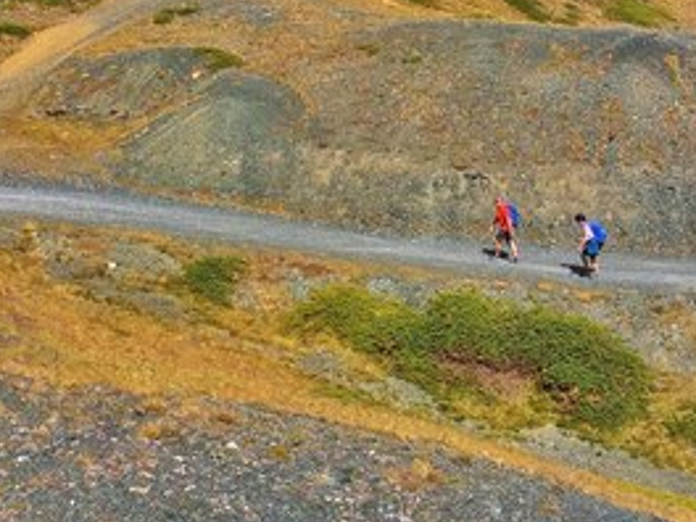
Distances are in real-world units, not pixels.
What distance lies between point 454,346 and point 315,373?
480 centimetres

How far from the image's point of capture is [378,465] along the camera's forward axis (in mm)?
24495

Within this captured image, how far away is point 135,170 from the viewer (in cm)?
4477

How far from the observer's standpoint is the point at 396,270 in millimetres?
37596

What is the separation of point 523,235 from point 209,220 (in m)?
11.9

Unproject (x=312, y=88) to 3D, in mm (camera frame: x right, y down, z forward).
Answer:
(-1612, -7892, 49207)

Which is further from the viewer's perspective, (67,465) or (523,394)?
(523,394)

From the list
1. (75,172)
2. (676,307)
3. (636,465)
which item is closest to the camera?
(636,465)

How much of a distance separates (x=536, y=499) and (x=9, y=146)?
3051 centimetres

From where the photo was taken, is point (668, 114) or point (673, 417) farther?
point (668, 114)

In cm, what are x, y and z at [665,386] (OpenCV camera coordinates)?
(990, 387, 3401)

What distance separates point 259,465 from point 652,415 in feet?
47.6

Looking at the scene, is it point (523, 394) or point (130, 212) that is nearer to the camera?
point (523, 394)

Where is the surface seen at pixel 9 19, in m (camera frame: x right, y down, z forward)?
(-19.21, -13.73, 61.60)

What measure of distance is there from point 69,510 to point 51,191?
77.9ft

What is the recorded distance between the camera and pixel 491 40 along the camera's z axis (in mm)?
51390

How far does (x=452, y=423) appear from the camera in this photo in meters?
31.3

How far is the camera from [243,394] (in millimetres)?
28154

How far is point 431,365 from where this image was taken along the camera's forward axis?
111 feet

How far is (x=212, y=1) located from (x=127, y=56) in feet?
37.4

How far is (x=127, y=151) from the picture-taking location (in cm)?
4606

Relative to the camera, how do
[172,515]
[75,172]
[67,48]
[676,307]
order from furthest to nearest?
[67,48] > [75,172] > [676,307] > [172,515]

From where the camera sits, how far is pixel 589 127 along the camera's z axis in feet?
149
